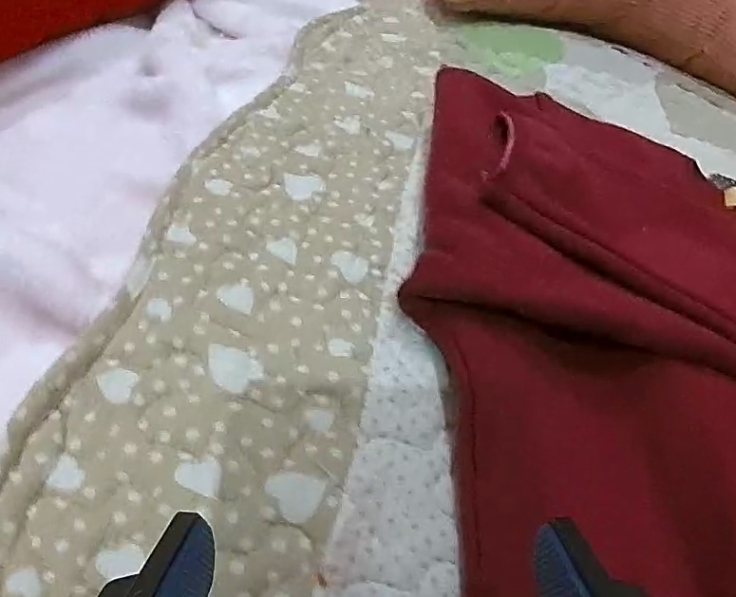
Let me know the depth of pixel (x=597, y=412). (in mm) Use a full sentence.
Pixel (x=597, y=412) sits 175 mm from the camera.

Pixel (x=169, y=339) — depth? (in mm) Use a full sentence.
From where the picture was taken, pixel (x=169, y=339) is about 174 mm away.

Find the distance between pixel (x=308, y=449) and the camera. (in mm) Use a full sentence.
The distance from the camera to pixel (x=308, y=449) comes out to 161 mm.

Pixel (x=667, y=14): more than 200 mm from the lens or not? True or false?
True

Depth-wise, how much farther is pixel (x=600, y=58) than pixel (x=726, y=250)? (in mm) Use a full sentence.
Pixel (x=600, y=58) is more remote from the camera than pixel (x=726, y=250) by 170 mm.

